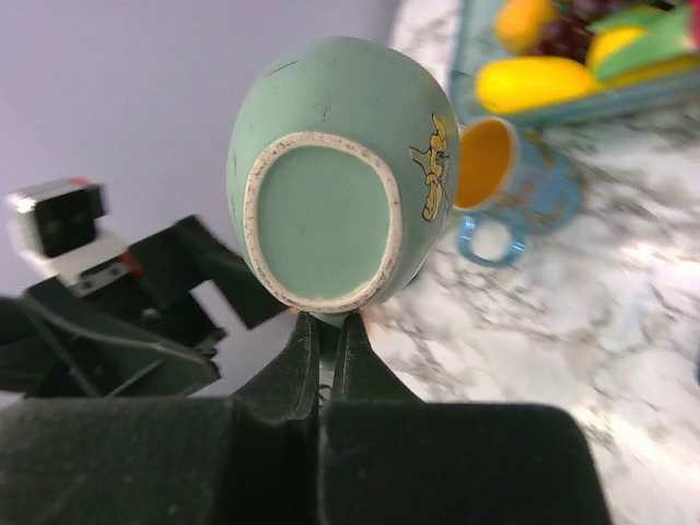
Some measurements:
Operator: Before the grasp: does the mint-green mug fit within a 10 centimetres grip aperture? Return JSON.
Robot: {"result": true}
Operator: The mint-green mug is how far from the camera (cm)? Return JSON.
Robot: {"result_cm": 9.6}
